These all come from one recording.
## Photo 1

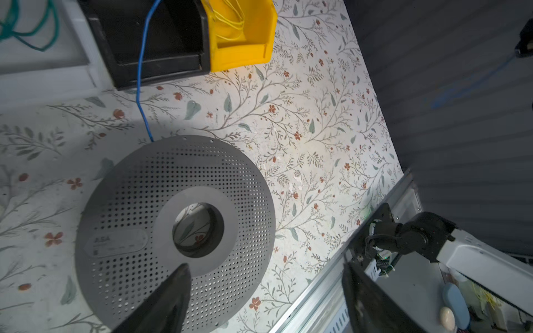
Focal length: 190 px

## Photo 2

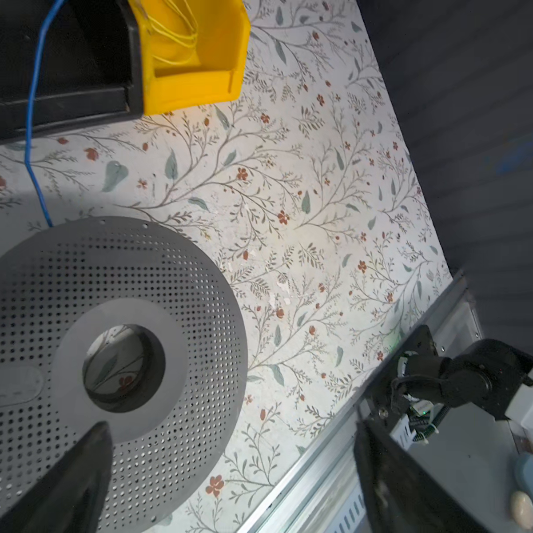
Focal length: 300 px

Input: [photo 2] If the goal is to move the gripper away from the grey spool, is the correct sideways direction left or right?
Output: Right.
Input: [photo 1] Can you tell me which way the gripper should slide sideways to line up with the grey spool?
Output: Left.
